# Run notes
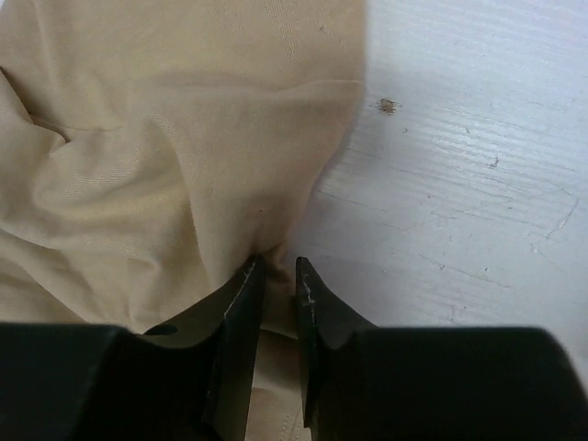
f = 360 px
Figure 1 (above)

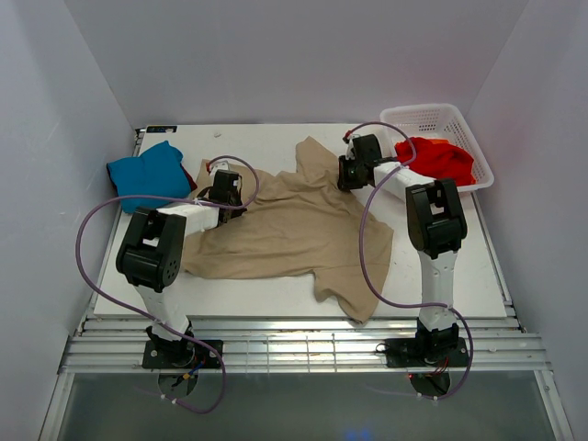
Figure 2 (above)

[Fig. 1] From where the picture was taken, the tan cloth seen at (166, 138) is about 14 cm away.
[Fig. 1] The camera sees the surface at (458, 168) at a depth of 13 cm.
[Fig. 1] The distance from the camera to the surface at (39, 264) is 17 cm.
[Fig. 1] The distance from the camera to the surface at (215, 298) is 10 cm.
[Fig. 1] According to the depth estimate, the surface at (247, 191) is 14 cm from the camera.
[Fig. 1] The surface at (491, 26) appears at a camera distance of 12 cm.
